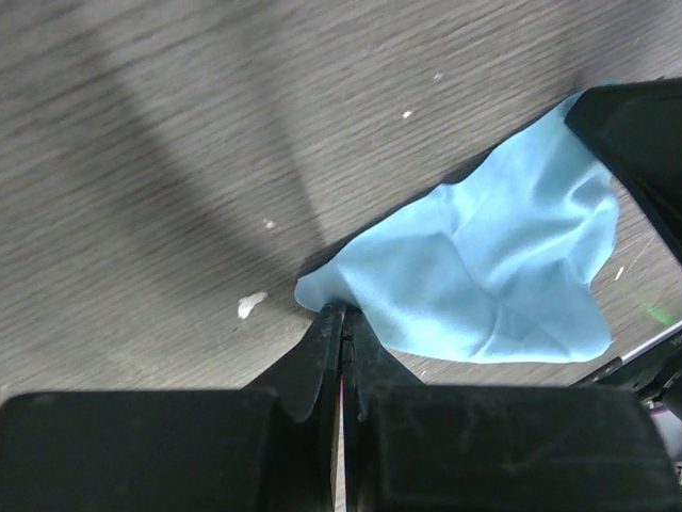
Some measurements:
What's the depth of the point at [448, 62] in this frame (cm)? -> 11.3 cm
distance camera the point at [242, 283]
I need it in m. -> 0.127 m
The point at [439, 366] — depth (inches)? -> 7.9 in
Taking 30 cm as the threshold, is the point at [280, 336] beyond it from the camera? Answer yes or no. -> No
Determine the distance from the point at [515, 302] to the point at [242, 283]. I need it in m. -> 0.097 m
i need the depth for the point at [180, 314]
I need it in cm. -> 12.4 cm
